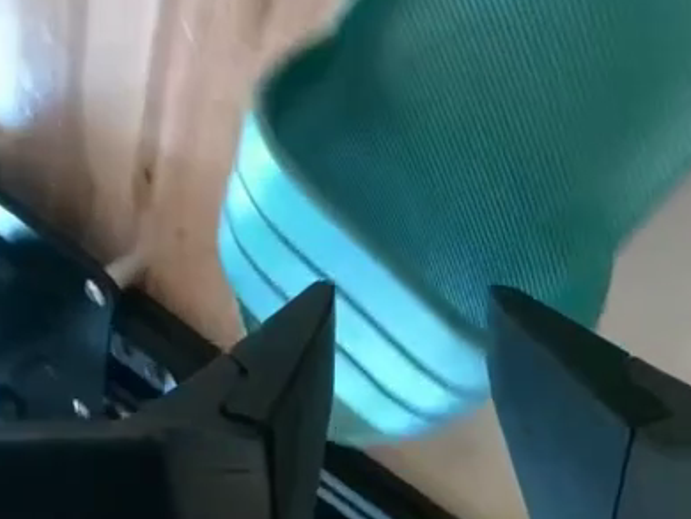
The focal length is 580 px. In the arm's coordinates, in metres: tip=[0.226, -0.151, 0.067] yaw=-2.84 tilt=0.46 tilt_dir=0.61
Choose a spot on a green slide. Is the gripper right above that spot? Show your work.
Green slide: pixel (541, 139)
Where the gripper would land: (477, 222)
Offset right in the picture ≈ 0.011 m
Offset up in the picture ≈ 0.019 m
Picture right, in the arm's axes = (cos(yaw), sin(yaw)) = (cos(-2.84), sin(-2.84)) = (-0.955, -0.297)
Picture up, in the arm's axes = (-sin(yaw), cos(yaw)) = (0.297, -0.955)
Move = offset right · picture right + offset up · picture up = 0.011 · (-0.955, -0.297) + 0.019 · (0.297, -0.955) = (-0.005, -0.021) m
New position = tip + move = (0.226, -0.151) + (-0.005, -0.021) = (0.221, -0.172) m
Length of the move = √((-0.005)² + (-0.021)²) = 0.022 m
Lined up (within 0.02 m)? 0.022 ≥ 0.02, so no
